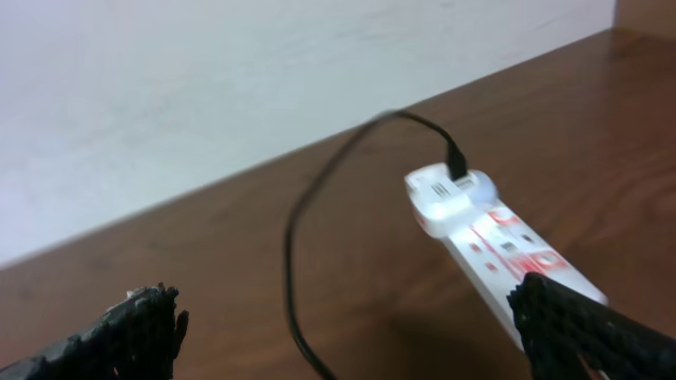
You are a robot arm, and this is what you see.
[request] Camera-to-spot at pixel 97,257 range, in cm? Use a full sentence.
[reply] From where the picture was taken, the spot at pixel 97,257 is about 50.0 cm away.
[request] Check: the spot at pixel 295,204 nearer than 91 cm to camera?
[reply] Yes.
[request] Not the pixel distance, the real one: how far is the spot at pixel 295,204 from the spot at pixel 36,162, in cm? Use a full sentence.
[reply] The spot at pixel 295,204 and the spot at pixel 36,162 are 39.5 cm apart.
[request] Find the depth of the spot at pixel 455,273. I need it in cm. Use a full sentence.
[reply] The spot at pixel 455,273 lies at roughly 29.8 cm from the camera.
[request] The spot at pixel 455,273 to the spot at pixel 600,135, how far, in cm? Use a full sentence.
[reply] The distance of the spot at pixel 455,273 from the spot at pixel 600,135 is about 25.1 cm.
